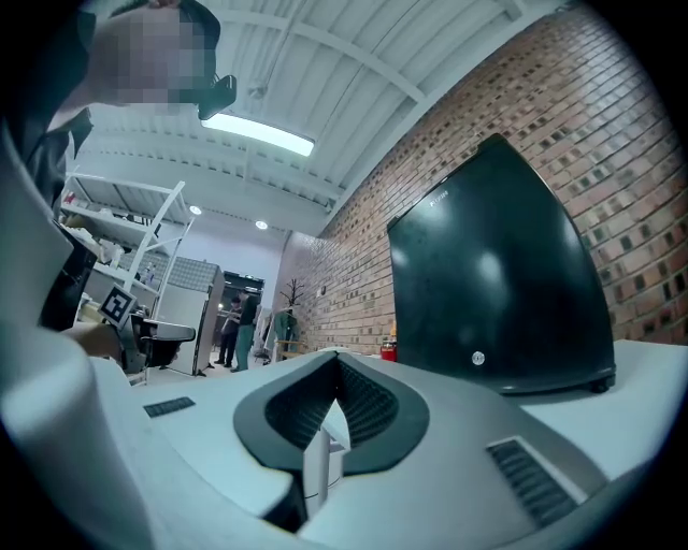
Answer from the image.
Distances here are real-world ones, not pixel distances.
Input: how far away is point 274,181 from point 441,244
Output: 255.1 cm
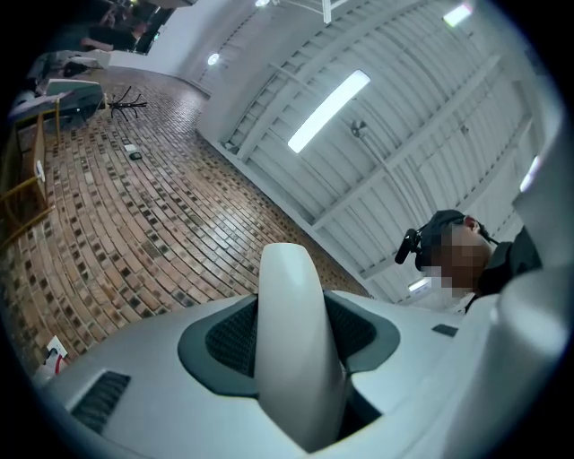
Input: how far away is point 207,145 from point 249,182
Output: 77.9 cm
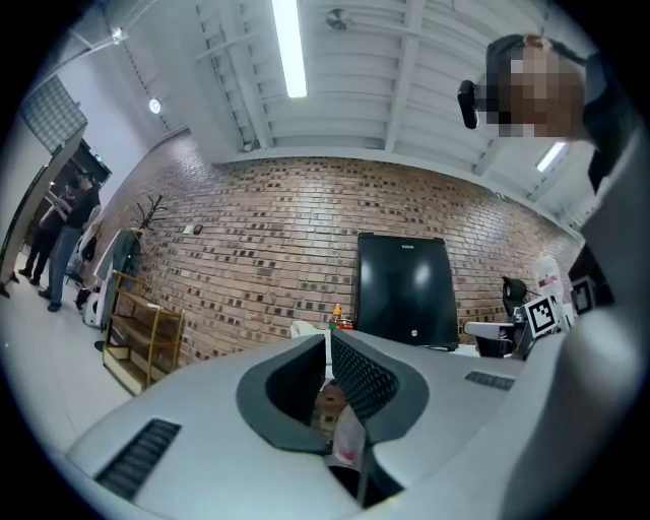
Input: how far away is point 368,324 from point 338,204
Output: 99.9 cm
